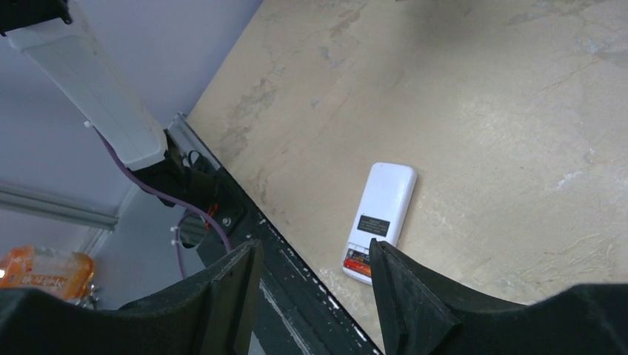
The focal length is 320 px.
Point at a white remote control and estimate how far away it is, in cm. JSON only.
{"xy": [378, 223], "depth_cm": 34.7}
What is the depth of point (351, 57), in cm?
48.0
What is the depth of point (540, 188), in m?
0.286
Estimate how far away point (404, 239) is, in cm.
34.4
